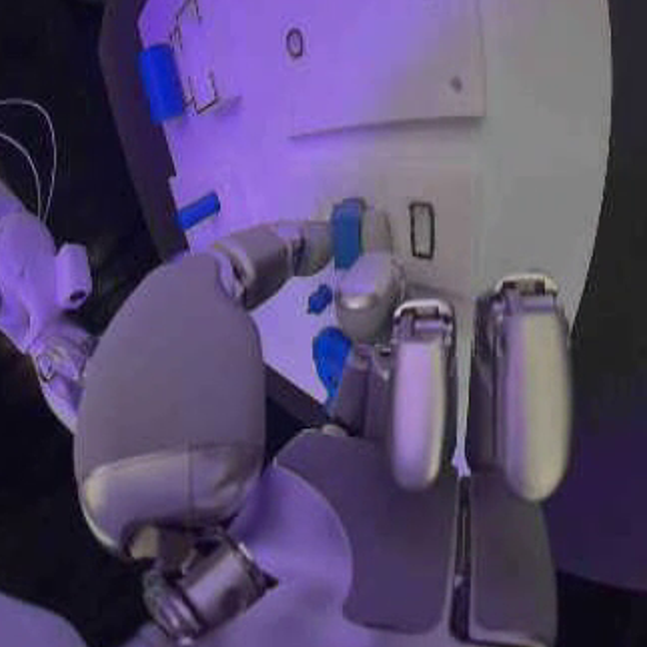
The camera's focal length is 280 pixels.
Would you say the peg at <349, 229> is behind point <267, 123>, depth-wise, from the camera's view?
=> No.
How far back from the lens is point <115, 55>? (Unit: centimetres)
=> 26.5 centimetres.
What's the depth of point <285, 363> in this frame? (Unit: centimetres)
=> 32.7 centimetres.
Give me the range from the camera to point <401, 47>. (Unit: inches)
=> 3.2 inches.
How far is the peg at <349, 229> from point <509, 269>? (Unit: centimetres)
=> 7.8 centimetres.
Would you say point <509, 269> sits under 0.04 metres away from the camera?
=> No.
